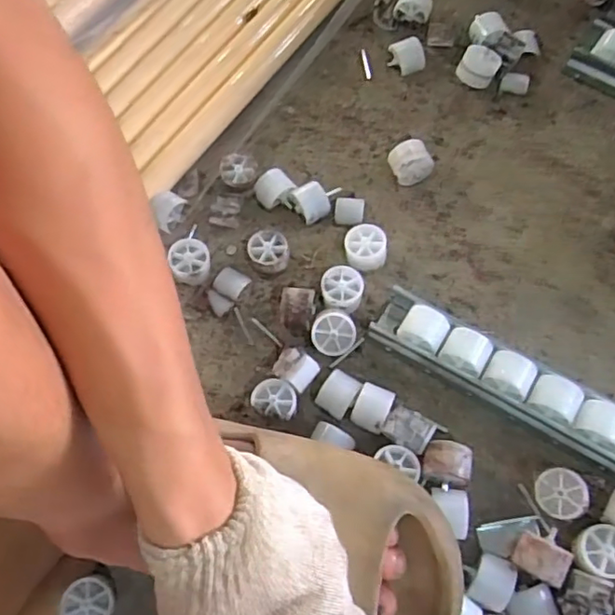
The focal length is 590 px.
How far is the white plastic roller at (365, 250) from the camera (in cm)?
51.2
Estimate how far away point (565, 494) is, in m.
0.420
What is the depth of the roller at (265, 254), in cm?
51.5
